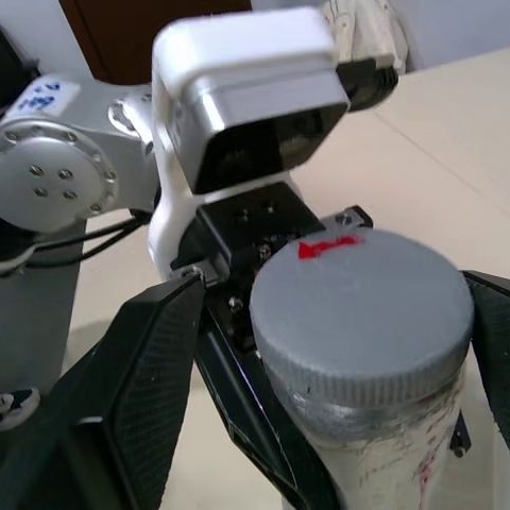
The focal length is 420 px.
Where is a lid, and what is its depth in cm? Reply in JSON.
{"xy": [359, 308], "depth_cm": 8.4}
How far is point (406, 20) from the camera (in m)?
1.093
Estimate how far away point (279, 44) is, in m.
0.098
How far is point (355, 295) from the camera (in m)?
0.088
